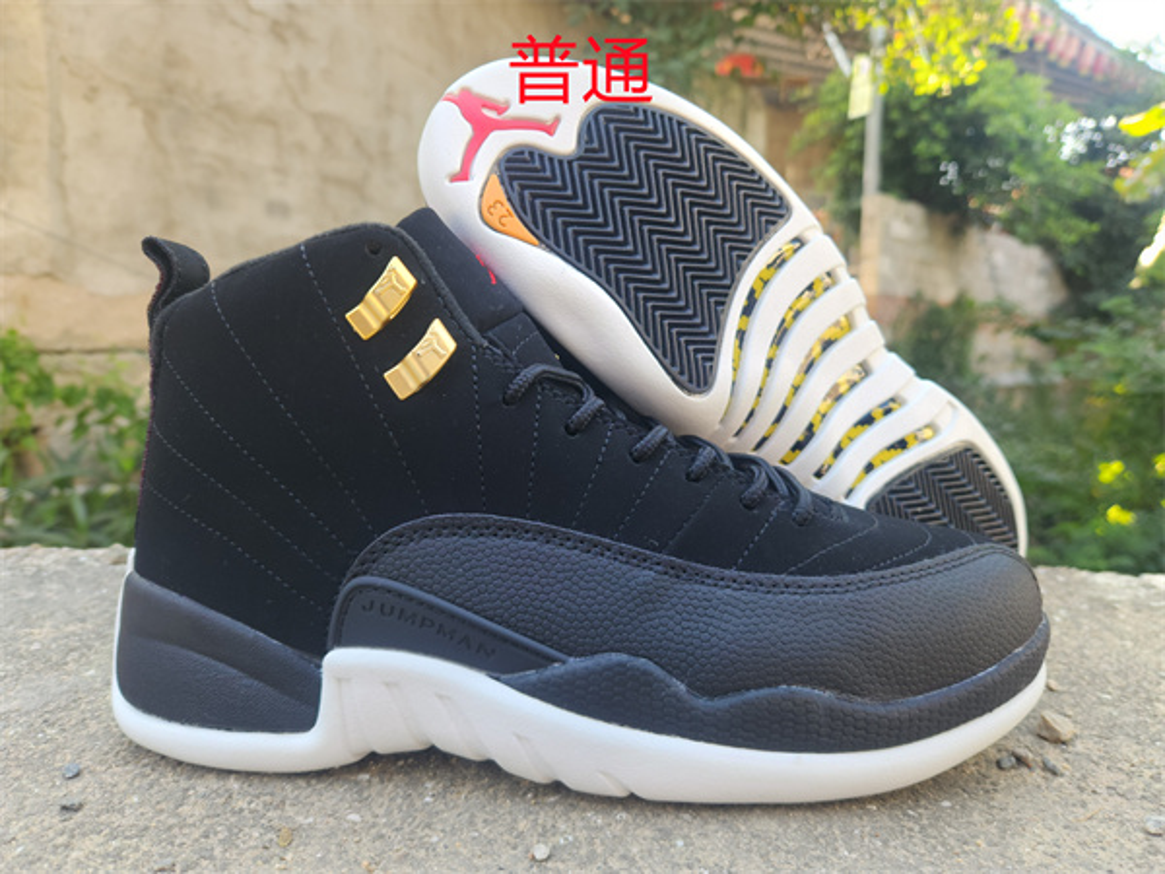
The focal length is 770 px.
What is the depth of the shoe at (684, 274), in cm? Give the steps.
Edges: (518, 56), (1018, 552)
Actual size parallel to the image plane ≈ 34.9 cm
Size in the image = √((1018 − 518)² + (552 − 56)²) = 704 px
Distance = focal length × actual size / size in the image = 770 × 34.9 / 704 = 38.2 cm
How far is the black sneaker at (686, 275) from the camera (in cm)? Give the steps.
Edges: (529, 61), (1025, 554)
Actual size parallel to the image plane ≈ 34.6 cm
Size in the image = √((1025 − 529)² + (554 − 61)²) = 699 px
Distance = focal length × actual size / size in the image = 770 × 34.6 / 699 = 38.1 cm
